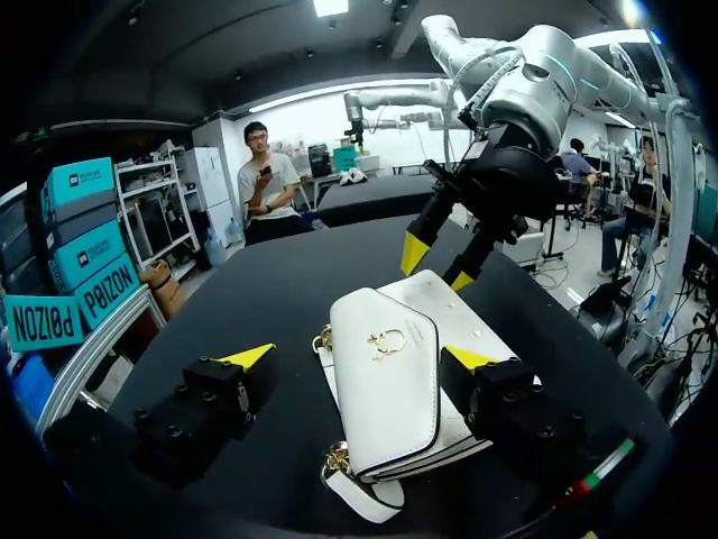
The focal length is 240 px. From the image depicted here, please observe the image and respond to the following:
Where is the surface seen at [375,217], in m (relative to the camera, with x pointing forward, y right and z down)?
(1.113, 0.079, -0.236)

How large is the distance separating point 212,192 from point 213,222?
2.053 feet

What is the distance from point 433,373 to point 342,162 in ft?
15.97

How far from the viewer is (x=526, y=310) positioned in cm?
25.3

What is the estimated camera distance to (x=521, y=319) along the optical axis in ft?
0.80

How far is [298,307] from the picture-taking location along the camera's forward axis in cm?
36.4

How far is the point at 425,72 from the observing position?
336.5cm

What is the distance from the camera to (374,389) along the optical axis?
14.9 cm

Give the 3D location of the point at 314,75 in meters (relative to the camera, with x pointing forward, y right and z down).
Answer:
(3.440, -0.849, -3.693)

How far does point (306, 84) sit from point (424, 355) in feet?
16.55

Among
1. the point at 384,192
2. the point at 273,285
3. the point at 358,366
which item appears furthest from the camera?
the point at 384,192

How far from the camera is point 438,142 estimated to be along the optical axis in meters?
4.23

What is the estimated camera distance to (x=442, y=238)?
1.698 ft

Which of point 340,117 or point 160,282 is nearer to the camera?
point 160,282

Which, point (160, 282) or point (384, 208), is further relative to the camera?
point (384, 208)

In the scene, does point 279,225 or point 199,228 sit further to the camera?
point 199,228

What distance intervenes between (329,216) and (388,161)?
3.97m

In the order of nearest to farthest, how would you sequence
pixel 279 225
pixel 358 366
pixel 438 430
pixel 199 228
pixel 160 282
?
pixel 438 430, pixel 358 366, pixel 160 282, pixel 279 225, pixel 199 228

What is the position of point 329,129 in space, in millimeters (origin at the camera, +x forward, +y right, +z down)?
(4469, -629, -2941)

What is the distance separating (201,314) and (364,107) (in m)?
1.32

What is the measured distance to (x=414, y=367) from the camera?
156 millimetres

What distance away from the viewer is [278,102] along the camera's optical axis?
4094mm

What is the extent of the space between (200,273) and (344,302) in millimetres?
3748
